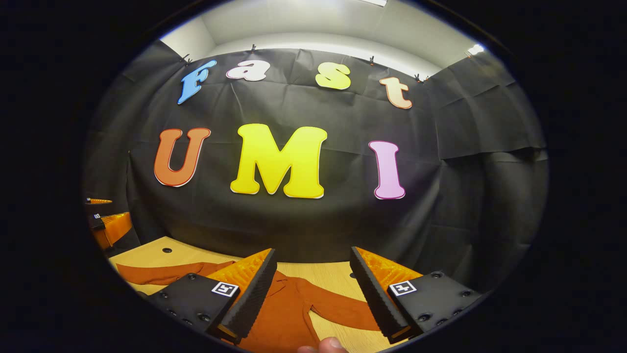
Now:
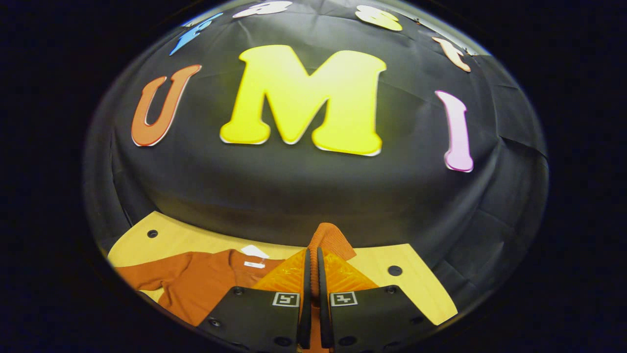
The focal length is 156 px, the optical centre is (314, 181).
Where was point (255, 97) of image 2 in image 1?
[250, 164]
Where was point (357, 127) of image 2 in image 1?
[308, 182]
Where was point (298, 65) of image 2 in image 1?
[273, 143]
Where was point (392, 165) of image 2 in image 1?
[332, 203]
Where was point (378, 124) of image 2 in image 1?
[321, 178]
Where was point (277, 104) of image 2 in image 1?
[263, 170]
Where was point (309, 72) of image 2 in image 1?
[280, 149]
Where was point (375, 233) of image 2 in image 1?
[335, 249]
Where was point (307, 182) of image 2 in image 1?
[282, 215]
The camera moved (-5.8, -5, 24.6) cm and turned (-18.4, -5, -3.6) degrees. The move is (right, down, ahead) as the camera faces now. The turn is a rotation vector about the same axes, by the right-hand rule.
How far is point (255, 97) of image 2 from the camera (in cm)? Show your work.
Match in image 1: (250, 164)
Lens distortion: too large to triangulate
Estimated depth ≈ 26.8 cm
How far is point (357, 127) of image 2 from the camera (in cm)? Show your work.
Match in image 1: (308, 182)
Lens distortion: too large to triangulate
Estimated depth ≈ 30.4 cm
